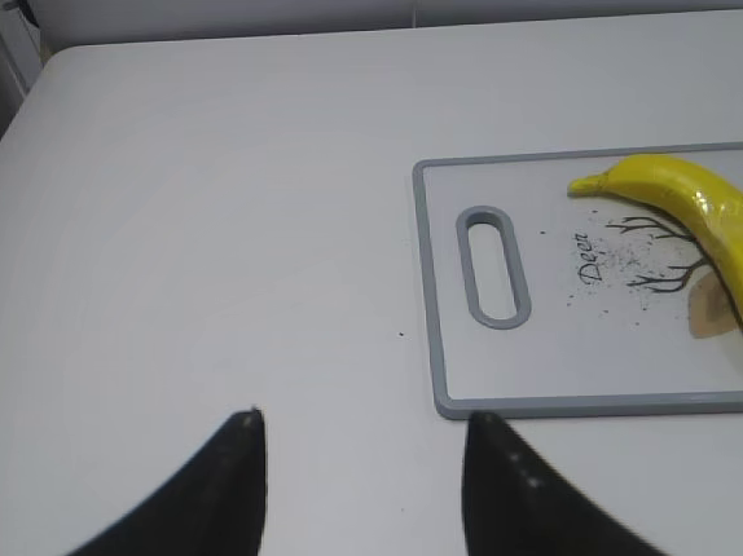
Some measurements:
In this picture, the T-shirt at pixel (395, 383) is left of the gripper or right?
Not visible

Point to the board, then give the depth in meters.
(557, 375), 0.379 meters

